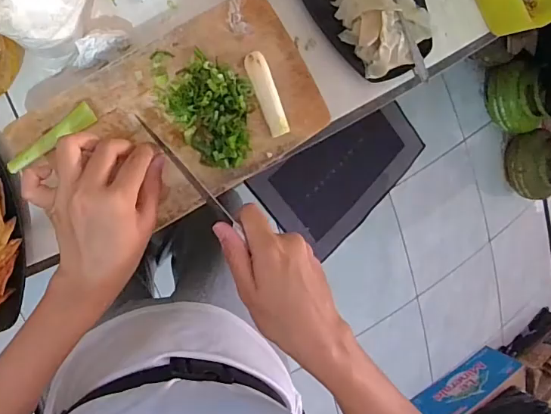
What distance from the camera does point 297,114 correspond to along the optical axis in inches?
15.32

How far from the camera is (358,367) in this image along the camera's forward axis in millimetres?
337

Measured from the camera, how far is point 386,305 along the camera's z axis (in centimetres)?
160.3

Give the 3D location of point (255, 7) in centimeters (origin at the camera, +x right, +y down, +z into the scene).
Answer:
(-0.8, -16.5, 37.0)

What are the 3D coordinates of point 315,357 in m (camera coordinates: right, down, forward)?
(0.035, 0.105, 0.323)

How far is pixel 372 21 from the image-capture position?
44.7 cm

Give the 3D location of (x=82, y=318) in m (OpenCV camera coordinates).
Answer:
(-0.134, 0.083, 0.309)

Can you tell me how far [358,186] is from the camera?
148.0 centimetres

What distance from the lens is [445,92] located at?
1.587 metres

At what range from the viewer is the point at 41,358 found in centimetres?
30.6

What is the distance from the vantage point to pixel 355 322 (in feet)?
5.240

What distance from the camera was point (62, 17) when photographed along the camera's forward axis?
306mm
